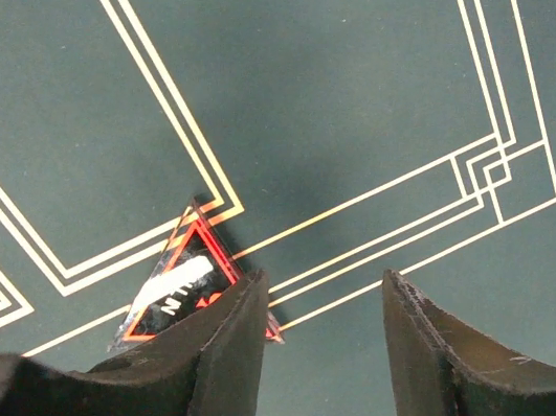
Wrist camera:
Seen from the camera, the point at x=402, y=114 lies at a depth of 16.8cm.
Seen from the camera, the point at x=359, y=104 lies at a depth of 16.6cm.
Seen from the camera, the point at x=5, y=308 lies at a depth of 18.5cm.
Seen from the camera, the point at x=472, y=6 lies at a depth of 15.6cm.
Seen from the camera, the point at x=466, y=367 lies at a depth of 6.8cm.
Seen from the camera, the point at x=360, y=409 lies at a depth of 21.6cm.
